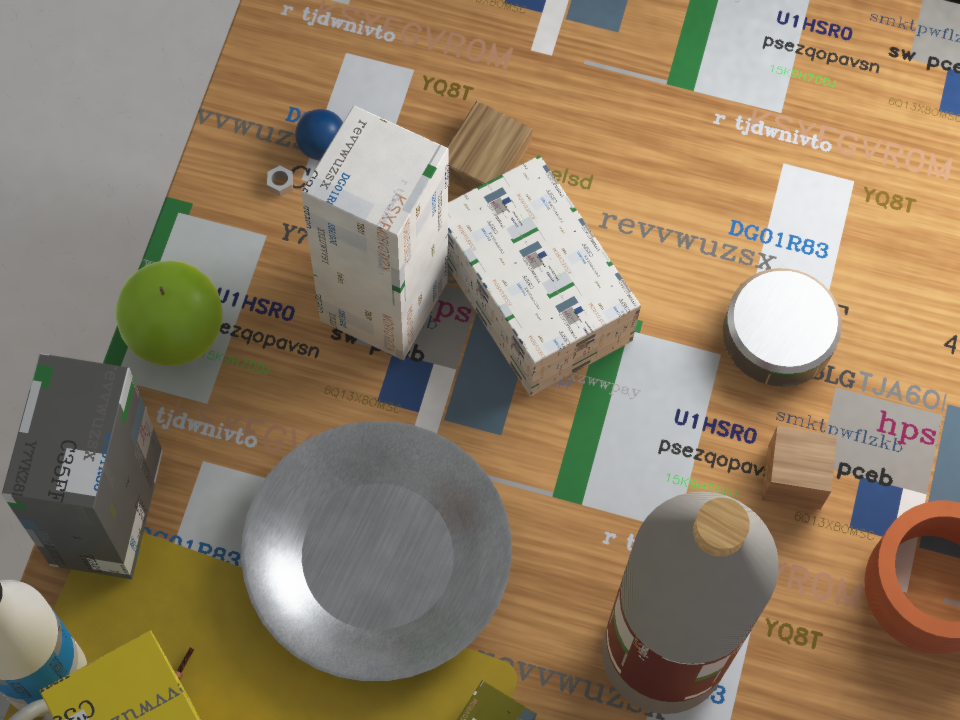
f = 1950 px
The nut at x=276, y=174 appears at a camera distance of 151 cm.
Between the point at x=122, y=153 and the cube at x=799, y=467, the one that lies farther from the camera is the point at x=122, y=153.
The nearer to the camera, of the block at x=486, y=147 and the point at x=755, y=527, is the point at x=755, y=527.
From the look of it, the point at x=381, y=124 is 129 cm from the camera.
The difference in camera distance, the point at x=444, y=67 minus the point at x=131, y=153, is -84 cm.
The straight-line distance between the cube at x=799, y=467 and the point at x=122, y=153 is 125 cm.
